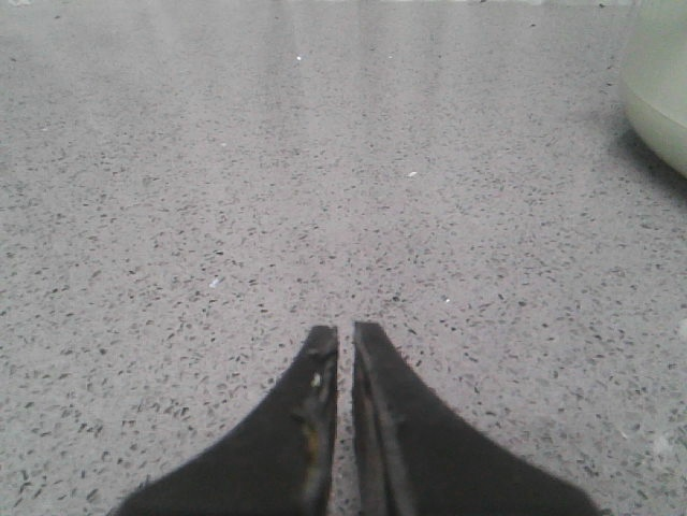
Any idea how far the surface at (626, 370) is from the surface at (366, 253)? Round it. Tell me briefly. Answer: 10 cm
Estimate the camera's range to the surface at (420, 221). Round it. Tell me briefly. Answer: Its depth is about 24 cm.
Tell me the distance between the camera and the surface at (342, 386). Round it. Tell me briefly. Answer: The camera is 11 cm from the surface at (342, 386).
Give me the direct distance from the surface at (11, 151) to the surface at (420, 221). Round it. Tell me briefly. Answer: About 23 cm apart.
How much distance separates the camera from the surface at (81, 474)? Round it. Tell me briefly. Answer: I'd estimate 14 cm.
